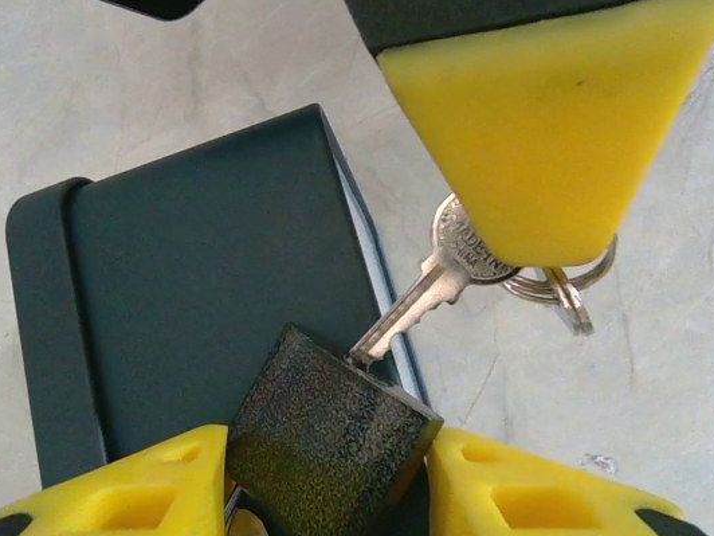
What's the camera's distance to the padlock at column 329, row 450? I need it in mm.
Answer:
~82 mm
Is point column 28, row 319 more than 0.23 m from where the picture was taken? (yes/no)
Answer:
no
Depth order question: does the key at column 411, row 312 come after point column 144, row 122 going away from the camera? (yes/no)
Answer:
no
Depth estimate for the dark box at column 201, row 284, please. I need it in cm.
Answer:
~11.1 cm
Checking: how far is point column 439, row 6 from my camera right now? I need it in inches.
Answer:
~2.2 in
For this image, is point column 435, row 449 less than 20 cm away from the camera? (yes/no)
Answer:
yes
